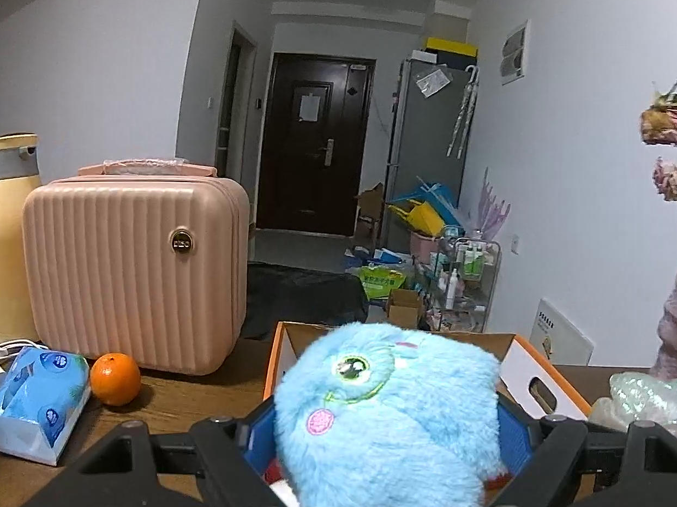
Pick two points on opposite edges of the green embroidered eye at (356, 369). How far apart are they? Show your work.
Physical size: about 1.1 cm
Opposite edges: (335, 369), (369, 369)
Size in pixels = 369 - 335 = 34 px
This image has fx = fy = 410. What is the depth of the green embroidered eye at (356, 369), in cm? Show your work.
Depth = focal length * physical size / size in pixels = 410 * 1.1 / 34 = 13.3 cm
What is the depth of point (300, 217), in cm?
476.2
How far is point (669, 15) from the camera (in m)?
0.734
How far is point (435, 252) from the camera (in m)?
2.481
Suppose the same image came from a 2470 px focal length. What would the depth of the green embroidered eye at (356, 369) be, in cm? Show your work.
Depth = focal length * physical size / size in pixels = 2470 * 1.1 / 34 = 79.9 cm
